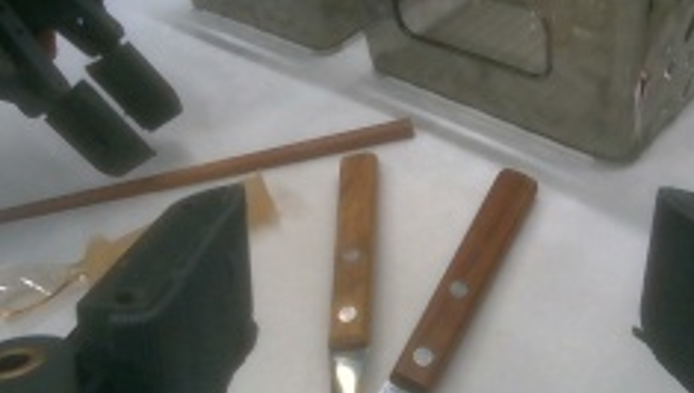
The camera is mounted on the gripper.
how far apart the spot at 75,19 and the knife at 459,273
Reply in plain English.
The segment joining the spot at 75,19 and the knife at 459,273 has a length of 20.6 centimeters.
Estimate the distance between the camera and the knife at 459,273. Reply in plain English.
The image puts the knife at 459,273 at a depth of 21.4 centimeters.
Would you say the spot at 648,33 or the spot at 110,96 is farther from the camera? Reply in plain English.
Comparing how far the spot at 648,33 and the spot at 110,96 are from the camera, the farther is the spot at 110,96.
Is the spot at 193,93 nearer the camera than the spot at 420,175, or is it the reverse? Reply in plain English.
Between the spot at 193,93 and the spot at 420,175, the lens is nearest to the spot at 420,175.
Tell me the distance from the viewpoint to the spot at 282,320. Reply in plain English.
The distance between the camera and the spot at 282,320 comes out to 23.1 centimeters.
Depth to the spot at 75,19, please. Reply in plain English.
In this image, the depth of the spot at 75,19 is roughly 29.2 centimeters.
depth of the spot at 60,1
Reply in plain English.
The distance between the camera and the spot at 60,1 comes out to 28.6 centimeters.
